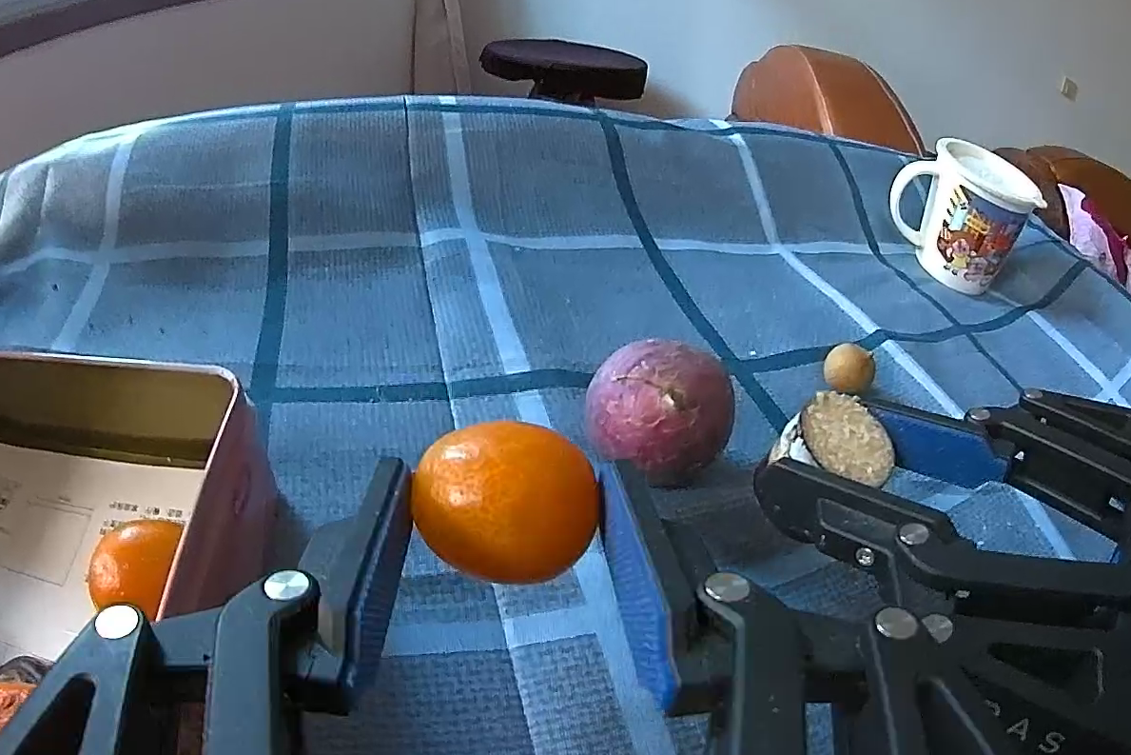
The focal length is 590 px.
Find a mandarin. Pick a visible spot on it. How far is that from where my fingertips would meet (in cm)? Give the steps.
Where the fingertips would meet: at (499, 475), depth: about 13.1 cm
Mandarin: at (502, 498), depth: about 10.7 cm
Forward = object depth - fingertip depth = 10.7 - 13.1 = -2.4 cm
Right of the fingertips: about 0.1 cm
Down from the fingertips: about -0.2 cm
Total distance = sqrt(forward^2 + right^2 + down^2) = sqrt((-2.4)^2 + 0.1^2 + (-0.2)^2) = 2.4 cm
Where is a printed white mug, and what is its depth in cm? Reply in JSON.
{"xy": [978, 210], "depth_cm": 31.0}
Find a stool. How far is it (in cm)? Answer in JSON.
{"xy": [571, 72], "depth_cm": 190.0}
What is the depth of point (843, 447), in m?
0.14
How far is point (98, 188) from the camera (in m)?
0.28
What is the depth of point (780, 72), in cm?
140.1
